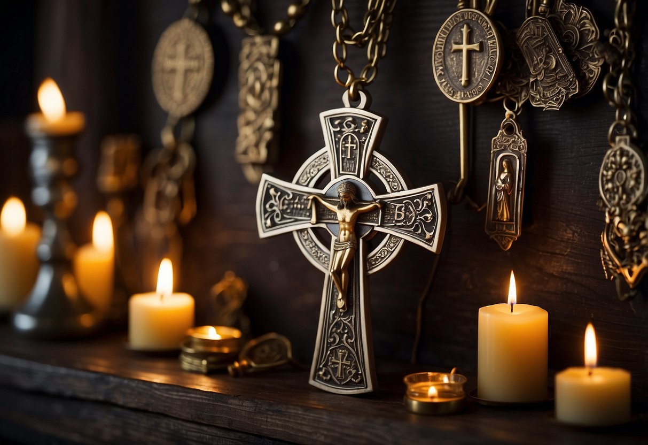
is the carved rectangular pendant at (258,104) thinner than 0.05 m across
(yes/no)
Yes
is the lit candle at (512,351) thinner than 0.1 m across
(yes/no)
Yes
is the crucifix figure on cross at (350,234) thinner than 0.086 m across
(yes/no)
No
For real, which is bigger: the lit candle at (512,351) or the carved rectangular pendant at (258,104)?
bigger is the carved rectangular pendant
